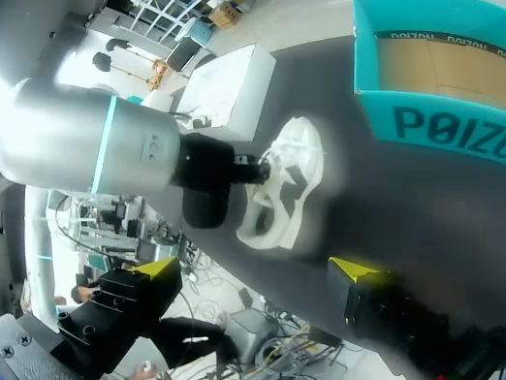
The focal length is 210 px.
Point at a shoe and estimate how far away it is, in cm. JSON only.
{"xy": [274, 210], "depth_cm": 37.8}
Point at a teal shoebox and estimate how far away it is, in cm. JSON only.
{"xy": [427, 125], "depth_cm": 21.1}
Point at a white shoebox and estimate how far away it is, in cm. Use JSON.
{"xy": [225, 92], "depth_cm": 62.5}
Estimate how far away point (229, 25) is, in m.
2.461
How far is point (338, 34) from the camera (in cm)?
127.5
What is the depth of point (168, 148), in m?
0.175
